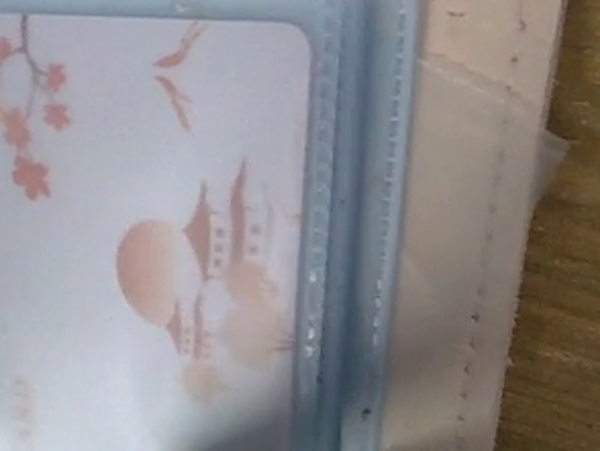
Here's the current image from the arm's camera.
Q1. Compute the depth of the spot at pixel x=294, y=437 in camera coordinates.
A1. I'd say 9 centimeters.

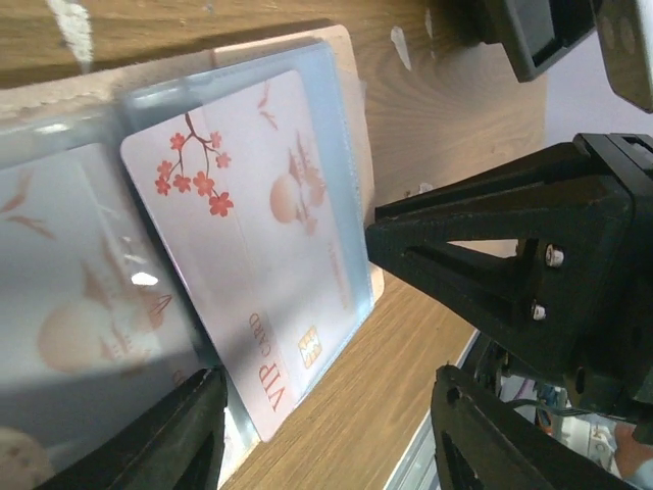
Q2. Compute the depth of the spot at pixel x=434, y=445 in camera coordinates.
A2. I'd say 27 centimeters.

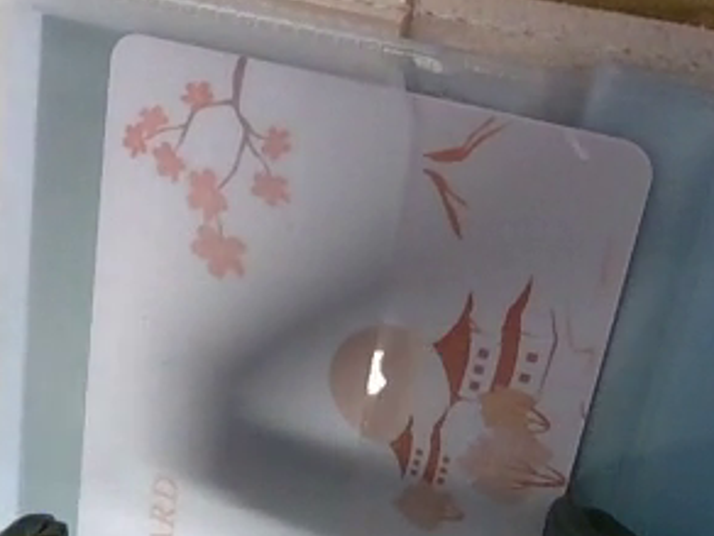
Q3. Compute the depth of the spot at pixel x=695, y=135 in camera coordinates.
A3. I'd say 8 centimeters.

